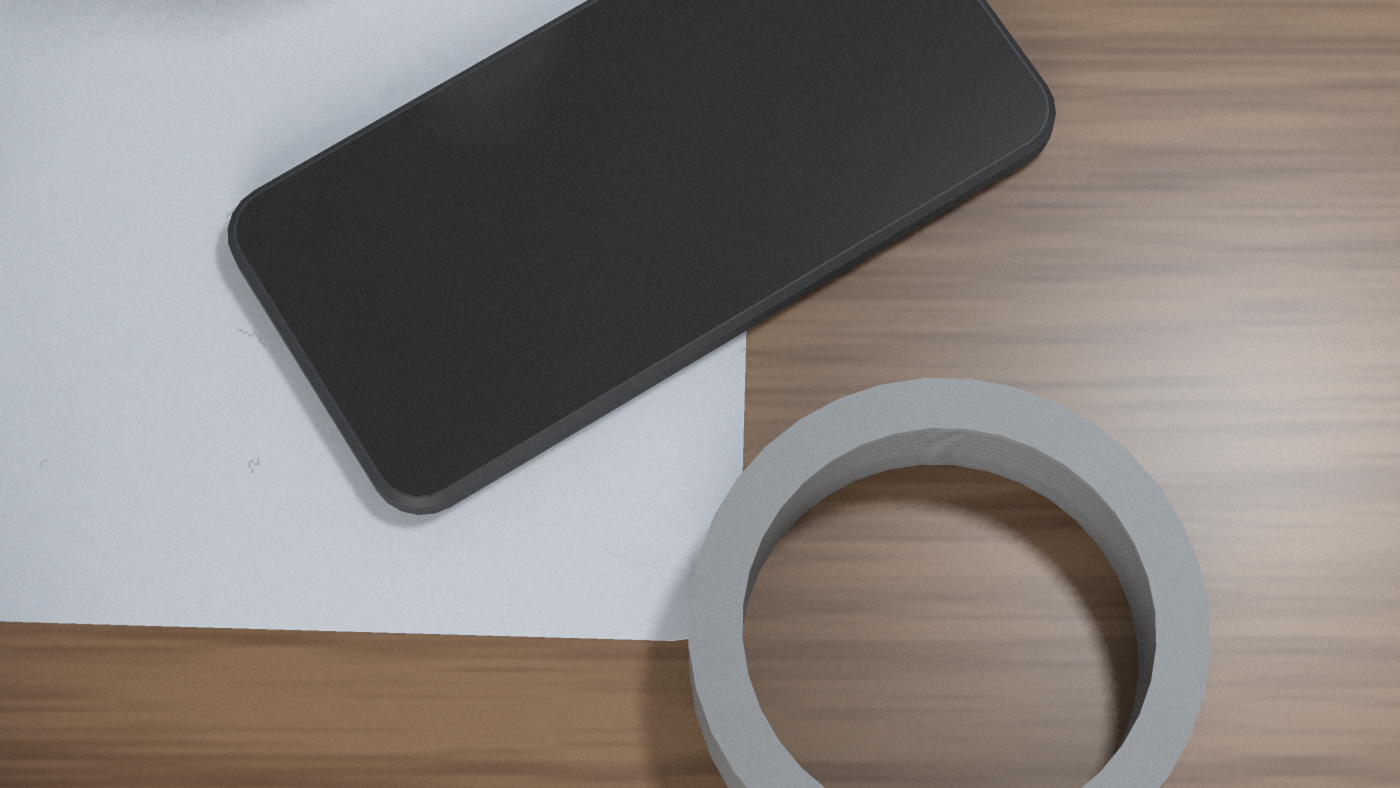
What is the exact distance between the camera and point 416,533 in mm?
585

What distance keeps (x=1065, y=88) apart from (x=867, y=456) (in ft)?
0.308

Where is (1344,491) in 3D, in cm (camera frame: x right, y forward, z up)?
(12.5, 58.8, -1.9)

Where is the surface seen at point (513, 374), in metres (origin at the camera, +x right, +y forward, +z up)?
(-0.036, 0.586, 0.004)

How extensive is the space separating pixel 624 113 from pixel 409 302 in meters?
0.058

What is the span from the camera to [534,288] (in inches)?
23.30

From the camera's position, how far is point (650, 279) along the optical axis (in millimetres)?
592

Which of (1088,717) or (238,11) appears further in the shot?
(238,11)

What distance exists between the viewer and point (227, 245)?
603mm

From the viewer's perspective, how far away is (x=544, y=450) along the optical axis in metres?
0.588

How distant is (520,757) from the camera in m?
0.572

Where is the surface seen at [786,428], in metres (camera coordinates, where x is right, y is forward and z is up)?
(0.017, 0.592, -0.007)

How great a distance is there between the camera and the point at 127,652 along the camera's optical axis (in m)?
0.578

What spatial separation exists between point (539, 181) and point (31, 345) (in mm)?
105

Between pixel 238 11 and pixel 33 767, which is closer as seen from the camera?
pixel 33 767

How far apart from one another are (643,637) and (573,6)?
133 millimetres

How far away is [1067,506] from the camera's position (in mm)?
583

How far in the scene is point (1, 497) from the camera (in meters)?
0.587

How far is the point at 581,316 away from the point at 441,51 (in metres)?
0.068

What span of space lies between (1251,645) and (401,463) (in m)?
0.166
